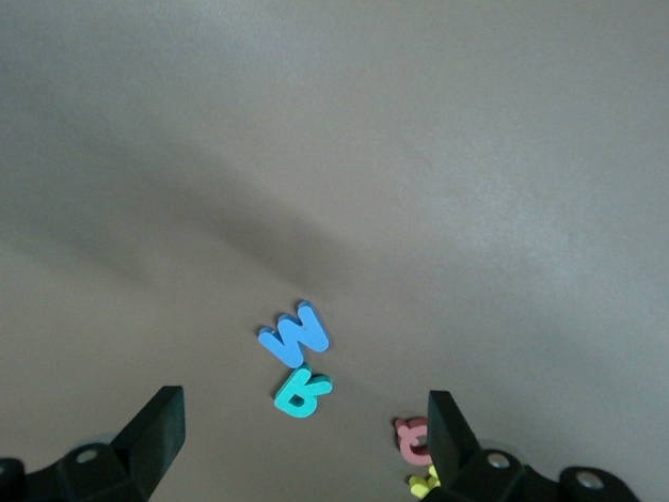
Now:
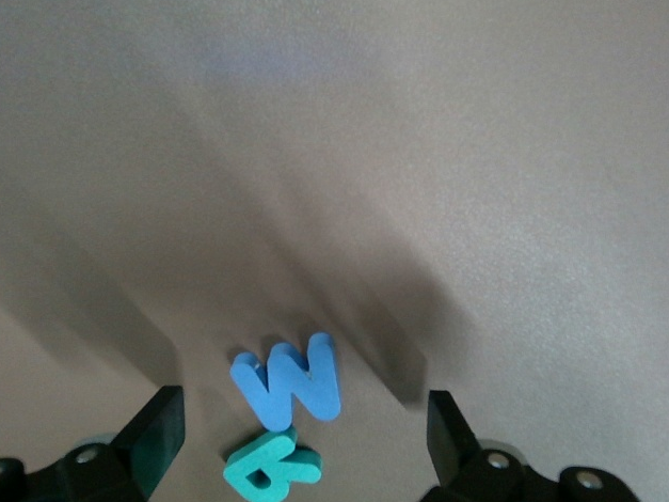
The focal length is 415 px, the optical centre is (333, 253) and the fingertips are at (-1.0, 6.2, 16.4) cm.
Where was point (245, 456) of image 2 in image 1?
[284, 388]
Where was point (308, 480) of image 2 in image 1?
[326, 391]
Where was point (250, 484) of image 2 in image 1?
[292, 405]
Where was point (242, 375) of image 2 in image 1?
[266, 339]
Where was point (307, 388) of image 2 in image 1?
[305, 335]
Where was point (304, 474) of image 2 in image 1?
[322, 389]
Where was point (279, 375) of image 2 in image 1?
[286, 332]
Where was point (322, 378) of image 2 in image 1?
[312, 327]
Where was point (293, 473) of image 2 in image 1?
[316, 390]
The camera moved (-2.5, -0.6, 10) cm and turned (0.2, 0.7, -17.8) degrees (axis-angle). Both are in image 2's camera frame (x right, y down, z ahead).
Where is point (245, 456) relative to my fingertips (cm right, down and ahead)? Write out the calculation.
Match in image 1: (284, 388)
Lens distortion: small
Without the rotation = (284, 388) rotated by (-0.2, -0.7, 17.8) degrees = (240, 368)
Parallax in y = 368 - 456 = -88 px
Pixels from centre = 368 - 253 = 115 px
Depth = (focal length * move down - pixels from centre * move ahead) / parallax = (415 * (-0.6) - 115 * 10) / (-88) = (-249 - 1150) / (-88) = -1399 / (-88) = 15.9 cm
Right of the camera = (x - centre x) * depth / focal length = (245 - 333) * 15.9 / 415 = -3.4 cm
Down from the camera = (y - centre y) * depth / focal length = (456 - 253) * 15.9 / 415 = 7.8 cm
Offset = (right, down, depth) - fingertips = (-3.4, 7.8, 15.9) - (-1.0, 6.2, 16.4) = (-2.4, 1.6, -0.5) cm
Is that point where the fingertips would close? maybe
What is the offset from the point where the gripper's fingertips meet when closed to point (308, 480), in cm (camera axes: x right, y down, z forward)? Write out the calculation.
Match in image 1: (326, 391)
Lens distortion: small
Without the rotation = (326, 391) rotated by (-0.2, -0.7, 17.8) degrees = (279, 383)
Parallax in y = 383 - 480 = -97 px
Pixels from centre = 383 - 253 = 130 px
Depth = (focal length * move down - pixels from centre * move ahead) / parallax = (415 * (-0.6) - 130 * 10) / (-97) = (-249 - 1300) / (-97) = -1549 / (-97) = 16.0 cm
Right of the camera = (x - centre x) * depth / focal length = (308 - 333) * 16.0 / 415 = -1.0 cm
Down from the camera = (y - centre y) * depth / focal length = (480 - 253) * 16.0 / 415 = 8.8 cm
Offset = (right, down, depth) - fingertips = (-1.0, 8.8, 16.0) - (-1.0, 6.2, 16.4) = (0.0, 2.6, -0.4) cm
Is that point where the fingertips would close? no
